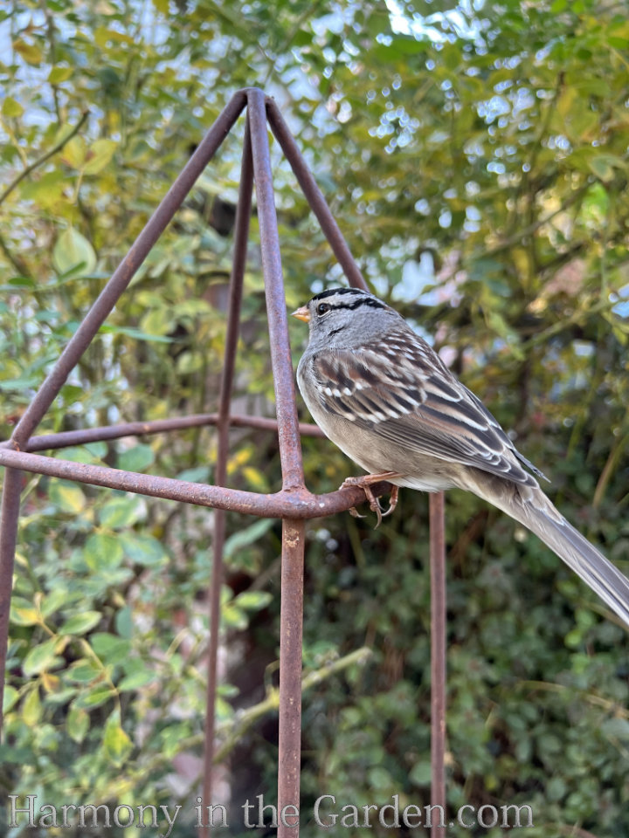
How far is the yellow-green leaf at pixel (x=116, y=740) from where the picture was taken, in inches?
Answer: About 20 inches.
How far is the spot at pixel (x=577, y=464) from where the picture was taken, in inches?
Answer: About 28 inches.
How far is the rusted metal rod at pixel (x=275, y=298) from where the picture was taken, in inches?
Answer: About 15 inches.
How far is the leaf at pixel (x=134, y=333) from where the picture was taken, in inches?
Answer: About 17 inches.
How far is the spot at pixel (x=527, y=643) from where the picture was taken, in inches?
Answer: About 28 inches.
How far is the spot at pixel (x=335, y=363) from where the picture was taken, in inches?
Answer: About 19 inches.
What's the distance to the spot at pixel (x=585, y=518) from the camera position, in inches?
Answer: About 28 inches.
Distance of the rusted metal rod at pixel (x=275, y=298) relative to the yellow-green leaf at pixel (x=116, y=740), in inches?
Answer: About 11 inches.
